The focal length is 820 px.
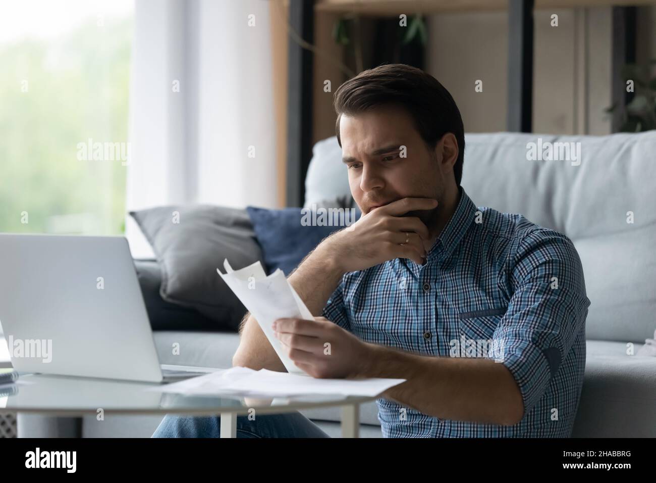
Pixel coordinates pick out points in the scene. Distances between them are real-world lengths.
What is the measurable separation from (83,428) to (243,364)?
0.92 meters

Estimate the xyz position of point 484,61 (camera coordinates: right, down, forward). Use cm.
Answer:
(69, -79, 359)

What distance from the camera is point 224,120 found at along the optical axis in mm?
3227

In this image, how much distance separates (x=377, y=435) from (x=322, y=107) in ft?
6.66

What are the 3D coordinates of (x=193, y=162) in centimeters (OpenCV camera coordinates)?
(-53, -31, 323)

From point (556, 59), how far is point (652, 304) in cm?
181

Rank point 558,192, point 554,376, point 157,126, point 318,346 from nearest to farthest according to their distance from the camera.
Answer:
1. point 318,346
2. point 554,376
3. point 558,192
4. point 157,126

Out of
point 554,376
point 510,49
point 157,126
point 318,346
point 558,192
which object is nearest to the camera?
point 318,346

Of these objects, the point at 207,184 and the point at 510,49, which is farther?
the point at 207,184

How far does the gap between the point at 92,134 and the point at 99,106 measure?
113 mm

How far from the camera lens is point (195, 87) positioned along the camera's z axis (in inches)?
127

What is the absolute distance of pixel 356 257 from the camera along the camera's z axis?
1387 millimetres

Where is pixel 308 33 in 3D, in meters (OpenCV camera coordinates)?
(-0.07, -0.78, 3.07)

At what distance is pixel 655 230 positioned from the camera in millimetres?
1936

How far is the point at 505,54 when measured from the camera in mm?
3533

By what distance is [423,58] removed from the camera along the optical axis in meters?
3.75

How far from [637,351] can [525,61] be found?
114 centimetres

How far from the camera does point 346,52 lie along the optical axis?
3.67 metres

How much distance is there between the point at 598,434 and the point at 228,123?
7.04ft

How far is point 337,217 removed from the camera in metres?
2.24

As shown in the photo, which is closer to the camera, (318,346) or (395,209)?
(318,346)

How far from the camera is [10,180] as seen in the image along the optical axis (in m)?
2.89

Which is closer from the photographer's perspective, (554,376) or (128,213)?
(554,376)
